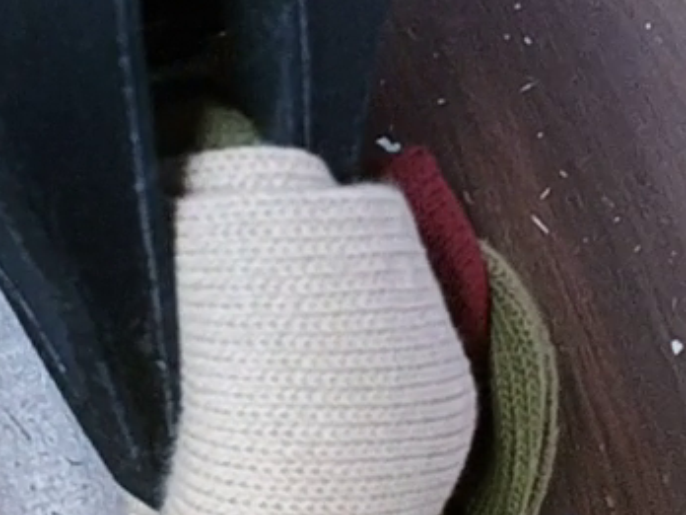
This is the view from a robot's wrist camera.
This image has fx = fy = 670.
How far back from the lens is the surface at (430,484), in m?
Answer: I'd say 0.070m.
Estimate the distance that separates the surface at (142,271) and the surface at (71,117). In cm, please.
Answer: Just about 1.8cm.
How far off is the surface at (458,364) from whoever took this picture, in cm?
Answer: About 7.4cm.
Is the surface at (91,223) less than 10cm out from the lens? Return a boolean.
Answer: True
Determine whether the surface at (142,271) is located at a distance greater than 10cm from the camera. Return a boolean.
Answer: False
